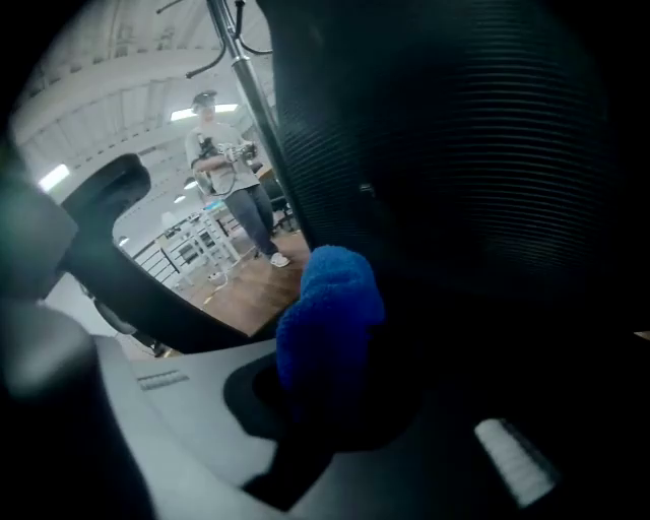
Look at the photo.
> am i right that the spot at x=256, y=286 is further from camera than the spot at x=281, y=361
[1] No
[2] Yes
2
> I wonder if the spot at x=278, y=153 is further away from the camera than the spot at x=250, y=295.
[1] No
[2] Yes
1
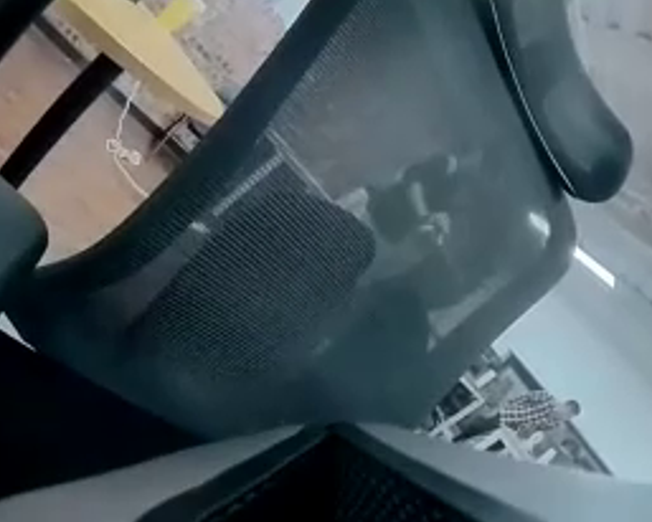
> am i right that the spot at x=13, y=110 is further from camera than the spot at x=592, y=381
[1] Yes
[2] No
2
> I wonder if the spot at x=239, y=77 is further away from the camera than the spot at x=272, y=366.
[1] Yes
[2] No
1
